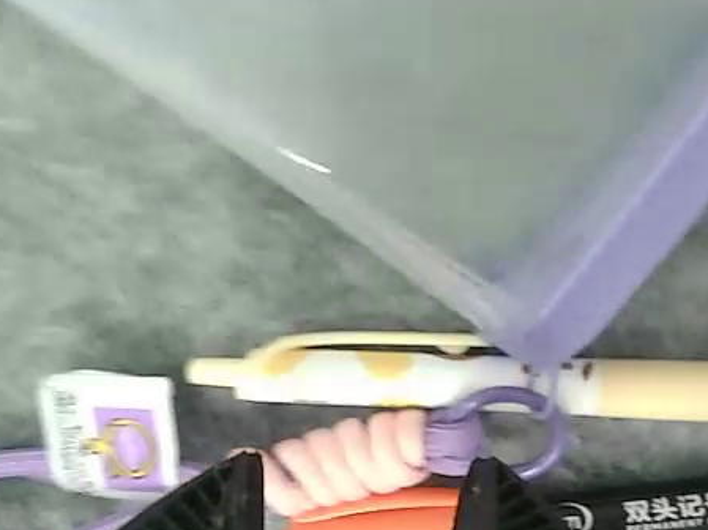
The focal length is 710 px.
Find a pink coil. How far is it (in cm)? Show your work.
Location: (346, 456)
Opposite edges: (336, 423), (357, 500)
Span in pixels = sqrt((357 - 336)**2 + (500 - 423)**2) = 80 px
Real span ~ 1.7 cm
Distance from the camera = focal length * real span / span in pixels = 710 * 1.7 / 80 = 15.1 cm
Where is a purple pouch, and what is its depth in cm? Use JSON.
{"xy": [462, 126], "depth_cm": 13.5}
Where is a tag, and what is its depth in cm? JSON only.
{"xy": [109, 434], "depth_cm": 16.6}
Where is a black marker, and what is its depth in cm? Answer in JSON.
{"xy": [702, 508], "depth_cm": 14.3}
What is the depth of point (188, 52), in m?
0.141
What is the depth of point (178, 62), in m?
0.142
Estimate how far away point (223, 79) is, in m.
0.141
